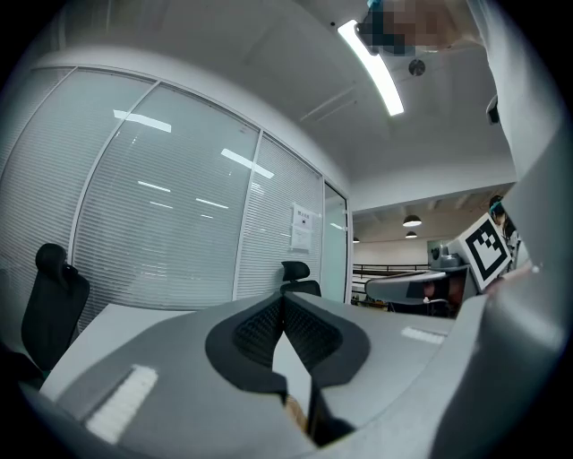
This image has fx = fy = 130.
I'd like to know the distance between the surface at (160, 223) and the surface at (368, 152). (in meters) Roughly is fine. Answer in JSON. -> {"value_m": 3.72}
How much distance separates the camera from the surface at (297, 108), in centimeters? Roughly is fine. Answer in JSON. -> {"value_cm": 177}
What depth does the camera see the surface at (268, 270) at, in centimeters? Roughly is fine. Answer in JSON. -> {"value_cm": 111}
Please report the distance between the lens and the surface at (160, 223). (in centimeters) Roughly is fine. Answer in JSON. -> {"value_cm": 63}
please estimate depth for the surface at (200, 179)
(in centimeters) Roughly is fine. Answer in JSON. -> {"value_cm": 82}
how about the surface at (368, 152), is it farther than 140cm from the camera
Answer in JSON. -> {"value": true}
